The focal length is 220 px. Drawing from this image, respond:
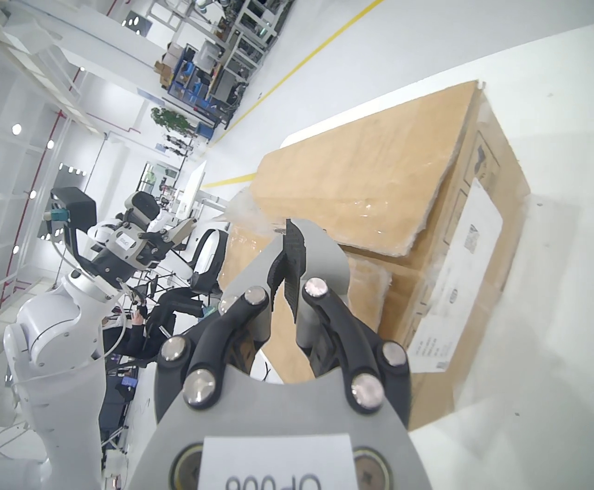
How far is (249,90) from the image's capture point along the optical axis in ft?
14.19

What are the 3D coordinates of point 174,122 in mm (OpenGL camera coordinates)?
(-2778, 2913, -5488)

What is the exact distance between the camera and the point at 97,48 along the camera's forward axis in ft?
13.43

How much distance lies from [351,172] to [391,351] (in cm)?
14.5

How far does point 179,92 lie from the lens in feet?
15.89

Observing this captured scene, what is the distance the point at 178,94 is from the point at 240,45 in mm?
1719

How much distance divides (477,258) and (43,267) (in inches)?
331.94

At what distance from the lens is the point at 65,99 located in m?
4.75

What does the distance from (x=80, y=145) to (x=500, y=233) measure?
831.4cm

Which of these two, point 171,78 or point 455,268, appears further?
point 171,78

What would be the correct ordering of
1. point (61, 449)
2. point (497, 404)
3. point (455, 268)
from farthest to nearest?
1. point (61, 449)
2. point (497, 404)
3. point (455, 268)

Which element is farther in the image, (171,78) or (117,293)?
(171,78)

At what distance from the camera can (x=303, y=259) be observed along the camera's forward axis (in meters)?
0.10

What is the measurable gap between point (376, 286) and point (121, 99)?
7.98 metres

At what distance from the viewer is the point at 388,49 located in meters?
1.37

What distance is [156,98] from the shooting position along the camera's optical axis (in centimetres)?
490.3

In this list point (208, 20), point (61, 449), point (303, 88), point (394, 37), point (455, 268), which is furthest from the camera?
point (208, 20)

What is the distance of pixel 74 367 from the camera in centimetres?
28.6

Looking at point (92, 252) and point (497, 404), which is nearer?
point (497, 404)

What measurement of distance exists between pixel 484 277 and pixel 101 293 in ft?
1.44

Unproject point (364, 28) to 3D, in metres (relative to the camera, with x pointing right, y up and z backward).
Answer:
(0.645, 1.710, -1.676)

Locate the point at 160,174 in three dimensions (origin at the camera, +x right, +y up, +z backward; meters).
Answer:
(-3.576, 1.824, -6.332)

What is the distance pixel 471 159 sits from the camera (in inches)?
4.83
